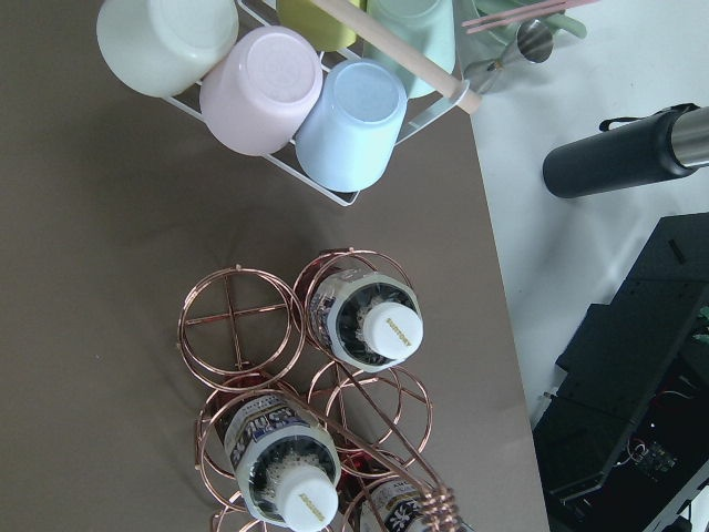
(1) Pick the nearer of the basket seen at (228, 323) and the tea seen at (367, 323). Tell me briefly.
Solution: Going with the tea.
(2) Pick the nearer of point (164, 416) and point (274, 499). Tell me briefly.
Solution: Going with point (274, 499).
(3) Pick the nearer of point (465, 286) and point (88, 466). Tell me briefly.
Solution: Going with point (88, 466).
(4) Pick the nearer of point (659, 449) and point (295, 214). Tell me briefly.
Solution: Going with point (295, 214).
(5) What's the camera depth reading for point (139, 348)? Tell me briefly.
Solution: Around 17.5 inches.
